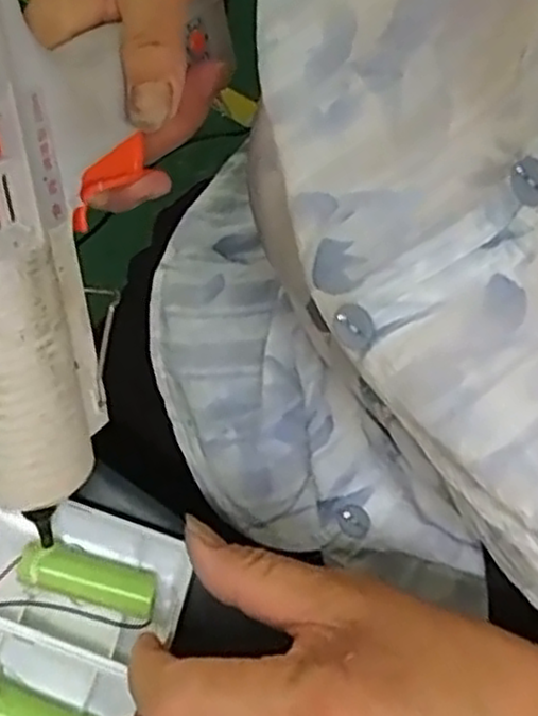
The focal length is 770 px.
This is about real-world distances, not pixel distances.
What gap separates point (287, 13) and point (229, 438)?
20.7 centimetres

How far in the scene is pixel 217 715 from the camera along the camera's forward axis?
240 mm

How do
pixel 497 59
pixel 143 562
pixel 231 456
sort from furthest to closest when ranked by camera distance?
pixel 231 456, pixel 143 562, pixel 497 59

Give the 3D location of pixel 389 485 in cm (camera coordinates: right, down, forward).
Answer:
(4.8, 5.0, 36.0)

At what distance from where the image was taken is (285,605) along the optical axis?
27.8 centimetres

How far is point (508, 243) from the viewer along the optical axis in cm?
22.9

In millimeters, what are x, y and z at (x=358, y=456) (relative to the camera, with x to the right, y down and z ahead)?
(36, 39, 360)

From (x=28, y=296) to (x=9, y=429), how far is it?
4.5 centimetres

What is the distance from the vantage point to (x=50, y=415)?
24.9 centimetres

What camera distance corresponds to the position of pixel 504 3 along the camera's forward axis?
0.212 metres

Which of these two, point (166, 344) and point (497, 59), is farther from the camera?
point (166, 344)

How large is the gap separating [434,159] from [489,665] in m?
0.151

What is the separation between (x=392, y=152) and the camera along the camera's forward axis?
240 millimetres

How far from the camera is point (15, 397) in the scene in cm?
24.0

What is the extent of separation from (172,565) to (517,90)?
20.3 centimetres

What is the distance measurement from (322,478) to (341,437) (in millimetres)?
20

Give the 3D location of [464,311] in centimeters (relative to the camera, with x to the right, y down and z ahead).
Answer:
(5.3, -1.5, 22.9)

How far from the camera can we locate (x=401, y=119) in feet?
0.787

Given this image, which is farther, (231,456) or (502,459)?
(231,456)

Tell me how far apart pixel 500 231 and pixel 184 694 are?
0.524 ft

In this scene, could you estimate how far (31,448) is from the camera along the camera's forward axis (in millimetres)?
250

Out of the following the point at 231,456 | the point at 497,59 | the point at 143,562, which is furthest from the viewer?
the point at 231,456
